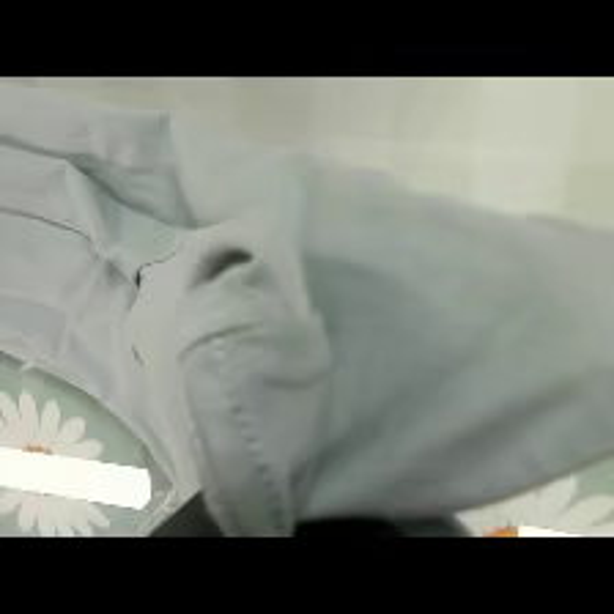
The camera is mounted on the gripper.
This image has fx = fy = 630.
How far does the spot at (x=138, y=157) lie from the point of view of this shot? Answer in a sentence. The spot at (x=138, y=157) sits 14.0 in from the camera.
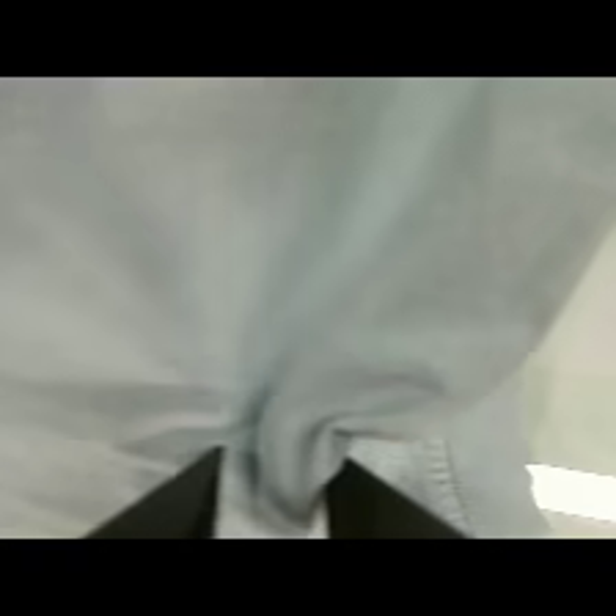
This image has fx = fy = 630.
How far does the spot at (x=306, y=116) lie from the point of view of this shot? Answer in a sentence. The spot at (x=306, y=116) sits 5.9 in from the camera.
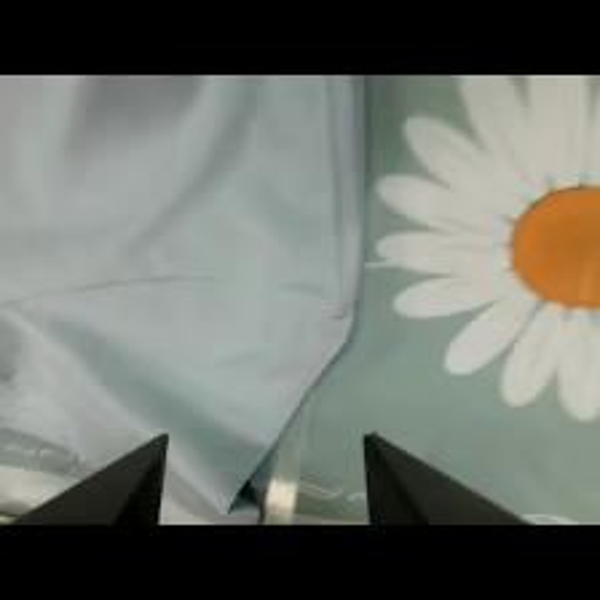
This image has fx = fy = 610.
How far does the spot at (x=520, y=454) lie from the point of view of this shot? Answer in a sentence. The spot at (x=520, y=454) sits 8.9 in from the camera.
